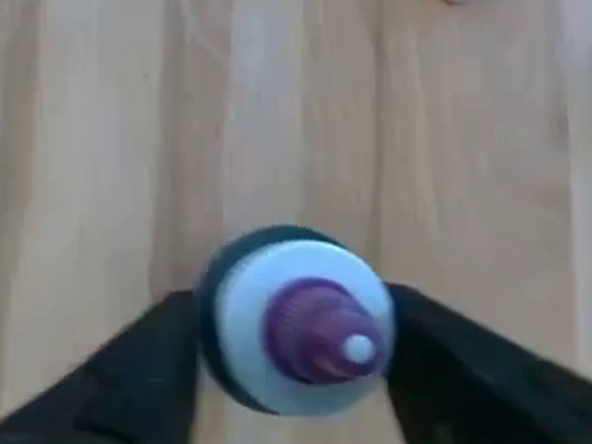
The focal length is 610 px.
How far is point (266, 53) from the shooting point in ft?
0.656

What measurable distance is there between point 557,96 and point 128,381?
7.93 inches

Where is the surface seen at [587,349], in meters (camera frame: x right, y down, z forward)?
(0.098, 0.043, 0.220)

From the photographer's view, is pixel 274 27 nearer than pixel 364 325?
No

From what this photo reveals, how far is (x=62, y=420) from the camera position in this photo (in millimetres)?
60

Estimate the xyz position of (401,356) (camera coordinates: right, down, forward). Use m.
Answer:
(0.016, 0.021, 0.097)

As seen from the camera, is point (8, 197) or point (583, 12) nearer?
point (8, 197)

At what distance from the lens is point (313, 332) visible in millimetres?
86

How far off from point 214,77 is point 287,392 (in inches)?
5.07

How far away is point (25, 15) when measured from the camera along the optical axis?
18.2 centimetres

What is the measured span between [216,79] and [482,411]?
14.7cm

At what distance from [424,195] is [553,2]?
0.089m

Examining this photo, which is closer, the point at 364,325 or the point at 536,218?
the point at 364,325

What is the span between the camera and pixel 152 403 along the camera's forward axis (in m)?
0.068

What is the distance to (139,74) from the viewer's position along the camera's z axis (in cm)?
18.9

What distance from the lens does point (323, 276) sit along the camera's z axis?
0.095 m

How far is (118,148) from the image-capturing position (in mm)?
186
